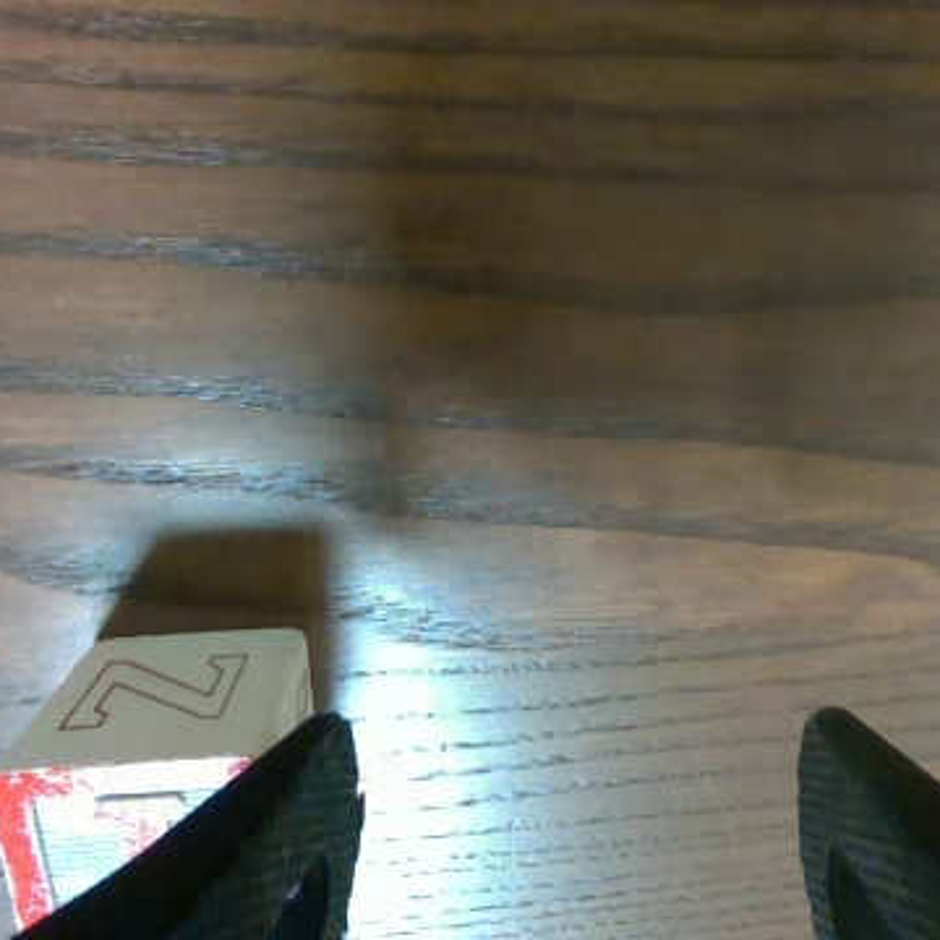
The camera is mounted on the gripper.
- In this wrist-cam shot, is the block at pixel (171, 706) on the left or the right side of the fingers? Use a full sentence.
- Measured against the claw, the block lies left.
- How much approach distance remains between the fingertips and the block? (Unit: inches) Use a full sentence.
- Counting only the direction the gripper points, the block is ahead of the jaw tips by 0.5 in.
